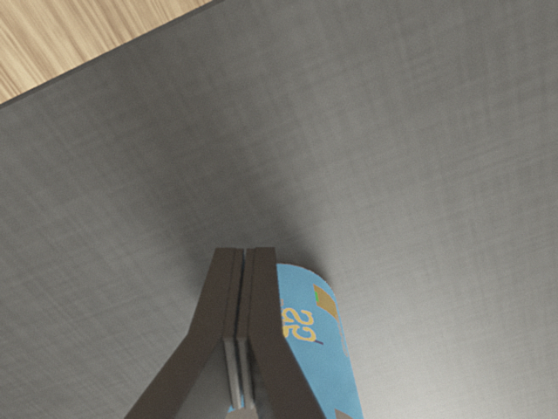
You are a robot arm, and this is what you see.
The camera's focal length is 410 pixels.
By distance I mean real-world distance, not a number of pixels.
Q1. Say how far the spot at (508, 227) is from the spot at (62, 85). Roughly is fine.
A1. 234 millimeters

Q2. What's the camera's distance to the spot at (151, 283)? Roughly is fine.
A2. 234 millimeters

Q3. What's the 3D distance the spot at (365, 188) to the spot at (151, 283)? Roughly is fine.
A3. 131 millimeters

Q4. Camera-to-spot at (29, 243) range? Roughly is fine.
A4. 218 millimeters

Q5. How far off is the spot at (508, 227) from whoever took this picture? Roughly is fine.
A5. 225 millimeters

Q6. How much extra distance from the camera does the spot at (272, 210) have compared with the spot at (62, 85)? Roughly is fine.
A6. 36 millimeters

